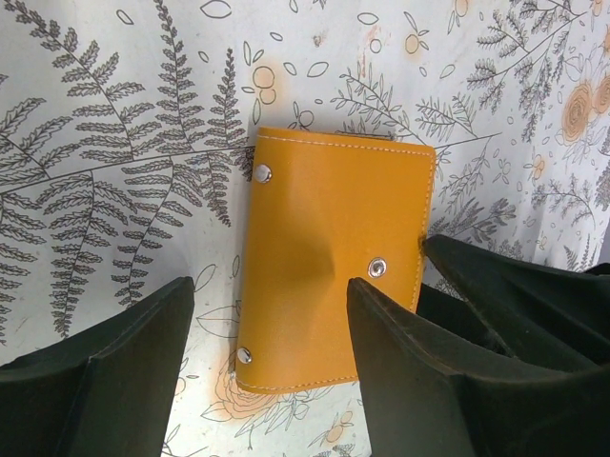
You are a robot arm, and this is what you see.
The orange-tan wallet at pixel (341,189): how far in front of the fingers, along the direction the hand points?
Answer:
3.1 centimetres.
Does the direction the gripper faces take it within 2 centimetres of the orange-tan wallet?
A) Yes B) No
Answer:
B
